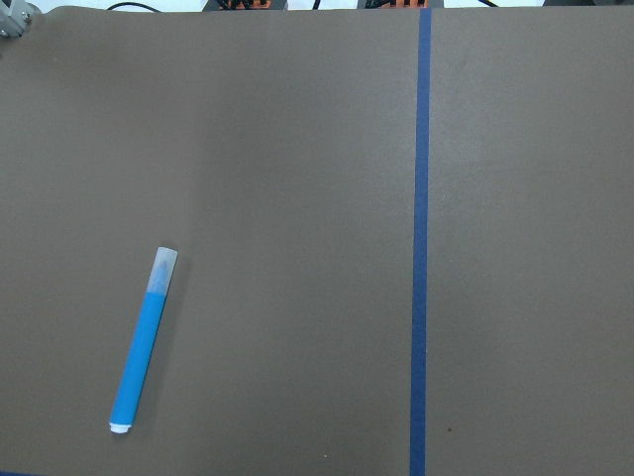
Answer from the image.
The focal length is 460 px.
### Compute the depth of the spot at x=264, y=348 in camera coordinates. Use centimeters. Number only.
33.2

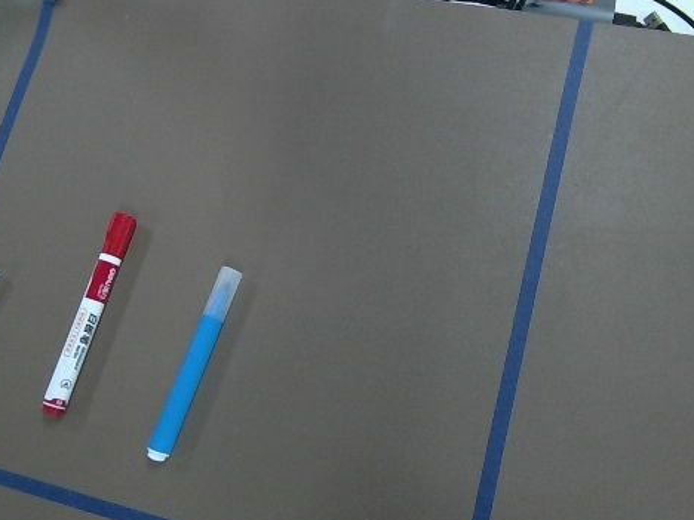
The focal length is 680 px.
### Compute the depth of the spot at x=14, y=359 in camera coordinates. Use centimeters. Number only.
46.5

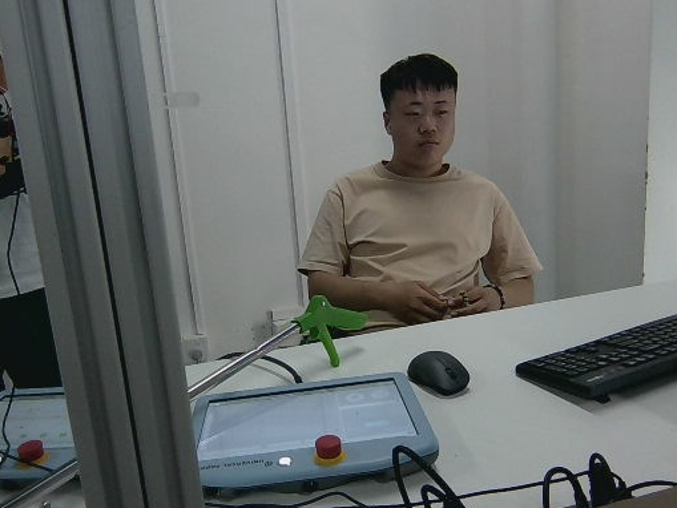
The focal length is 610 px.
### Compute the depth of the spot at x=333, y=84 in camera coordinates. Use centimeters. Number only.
231.9

